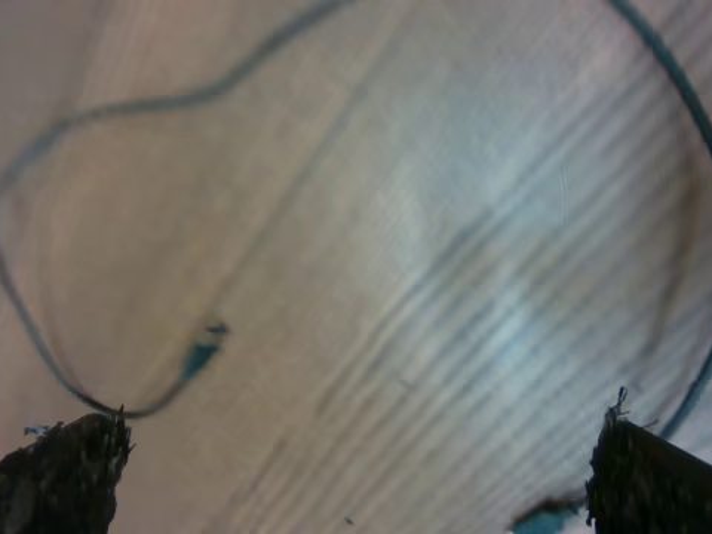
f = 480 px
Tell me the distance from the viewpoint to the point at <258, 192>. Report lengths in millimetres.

266 millimetres

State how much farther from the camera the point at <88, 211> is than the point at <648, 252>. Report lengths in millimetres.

138 millimetres

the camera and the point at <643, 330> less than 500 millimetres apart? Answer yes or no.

Yes

